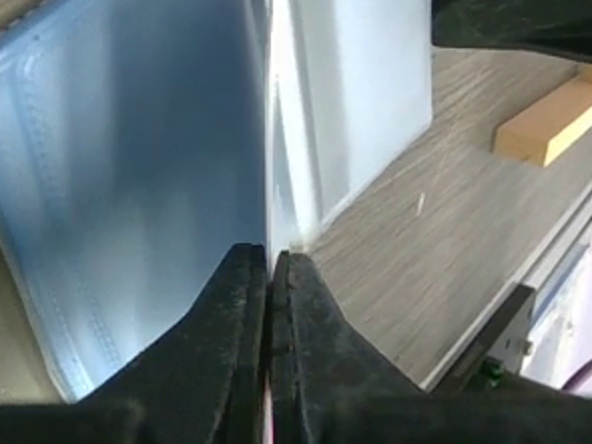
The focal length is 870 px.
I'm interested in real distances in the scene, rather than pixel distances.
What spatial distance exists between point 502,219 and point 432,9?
20.4 cm

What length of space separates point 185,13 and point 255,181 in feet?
0.14

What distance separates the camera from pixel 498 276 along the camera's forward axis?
44.8 cm

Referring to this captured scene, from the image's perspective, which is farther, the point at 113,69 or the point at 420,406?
the point at 113,69

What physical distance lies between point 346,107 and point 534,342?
0.41 metres

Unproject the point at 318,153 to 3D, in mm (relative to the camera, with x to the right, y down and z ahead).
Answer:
(5, -15, 193)

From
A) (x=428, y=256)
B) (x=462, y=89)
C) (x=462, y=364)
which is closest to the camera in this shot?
(x=462, y=89)

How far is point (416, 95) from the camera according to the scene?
22.4 cm

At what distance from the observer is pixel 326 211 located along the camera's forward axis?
8.16 inches

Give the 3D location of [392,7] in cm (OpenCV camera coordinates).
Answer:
(2.2, -5.0, 19.9)

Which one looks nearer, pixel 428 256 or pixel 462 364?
pixel 428 256

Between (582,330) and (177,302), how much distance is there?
0.63 metres

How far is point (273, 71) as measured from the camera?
0.550ft

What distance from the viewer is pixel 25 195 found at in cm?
12.2

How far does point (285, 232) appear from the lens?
0.638 feet

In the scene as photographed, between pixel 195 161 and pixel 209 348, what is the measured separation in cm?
6.2

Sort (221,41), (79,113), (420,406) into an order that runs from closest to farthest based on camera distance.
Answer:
(420,406)
(79,113)
(221,41)

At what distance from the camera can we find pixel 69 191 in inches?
5.10

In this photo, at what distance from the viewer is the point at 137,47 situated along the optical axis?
5.26 inches

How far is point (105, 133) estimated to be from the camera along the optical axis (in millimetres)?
133

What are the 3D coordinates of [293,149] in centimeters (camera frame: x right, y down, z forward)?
(0.0, -1.6, 18.5)

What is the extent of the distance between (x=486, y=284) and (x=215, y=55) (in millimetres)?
305

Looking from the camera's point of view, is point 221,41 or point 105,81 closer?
point 105,81
